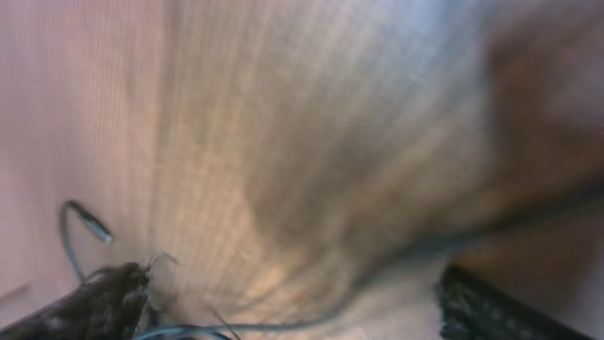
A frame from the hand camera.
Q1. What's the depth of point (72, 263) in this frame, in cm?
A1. Around 37.7 centimetres.

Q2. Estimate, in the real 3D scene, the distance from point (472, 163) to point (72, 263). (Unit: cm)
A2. Roughly 45.8 centimetres in a straight line.

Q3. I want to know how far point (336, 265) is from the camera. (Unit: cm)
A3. Approximately 12.3 centimetres.

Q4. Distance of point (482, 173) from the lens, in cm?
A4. It's about 8.1 centimetres away.

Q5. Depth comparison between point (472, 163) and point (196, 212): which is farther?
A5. Point (196, 212) is further.

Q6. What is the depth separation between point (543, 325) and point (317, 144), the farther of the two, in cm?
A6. Point (317, 144) is 4.7 centimetres farther back.

